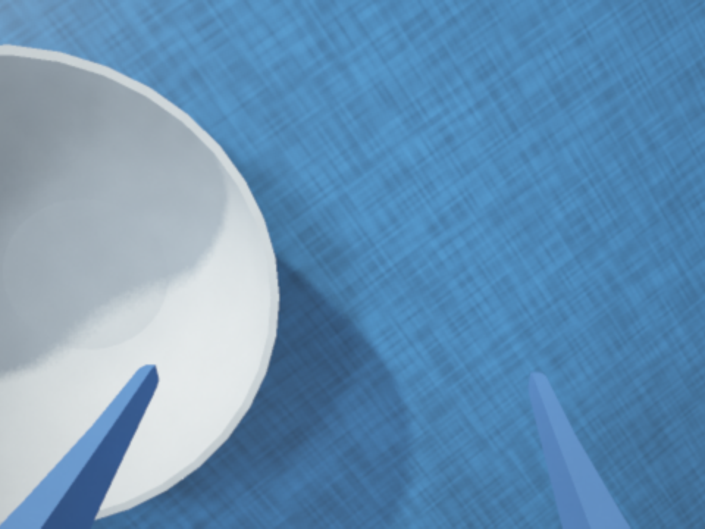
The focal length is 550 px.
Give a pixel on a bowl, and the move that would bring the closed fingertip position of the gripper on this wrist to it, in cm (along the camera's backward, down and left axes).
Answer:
(75, 278), offset (-13.0, -1.8, 11.9)

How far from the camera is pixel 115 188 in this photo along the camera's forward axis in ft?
0.798

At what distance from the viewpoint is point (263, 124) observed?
0.826 ft

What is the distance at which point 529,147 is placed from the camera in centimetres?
26.8

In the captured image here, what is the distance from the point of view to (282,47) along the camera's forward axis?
24.8cm

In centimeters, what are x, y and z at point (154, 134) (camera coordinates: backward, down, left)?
(-21.7, -5.0, 7.6)

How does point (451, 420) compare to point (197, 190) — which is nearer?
point (197, 190)

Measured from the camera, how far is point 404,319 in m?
0.272

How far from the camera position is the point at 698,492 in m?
0.308

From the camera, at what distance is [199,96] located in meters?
0.247

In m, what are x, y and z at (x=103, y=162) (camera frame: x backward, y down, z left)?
(-0.237, -0.043, 0.104)

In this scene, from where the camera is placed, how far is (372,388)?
27.5 centimetres

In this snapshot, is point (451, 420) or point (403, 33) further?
point (451, 420)

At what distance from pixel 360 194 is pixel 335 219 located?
0.017 m

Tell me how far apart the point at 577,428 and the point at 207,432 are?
19.7 cm

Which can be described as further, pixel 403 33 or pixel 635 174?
pixel 635 174

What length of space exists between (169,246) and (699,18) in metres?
0.286

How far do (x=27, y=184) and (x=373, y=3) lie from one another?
0.556 feet
